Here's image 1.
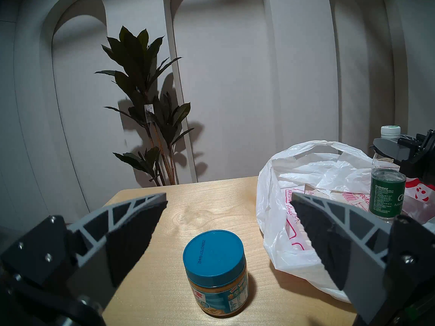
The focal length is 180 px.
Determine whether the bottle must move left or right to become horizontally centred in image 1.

left

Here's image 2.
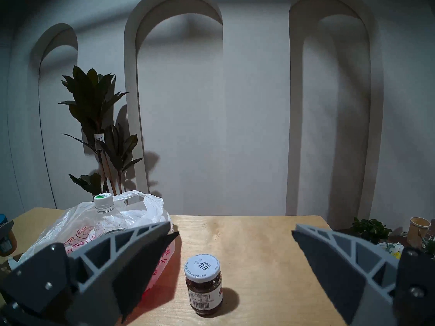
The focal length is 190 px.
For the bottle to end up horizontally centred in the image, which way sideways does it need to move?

right

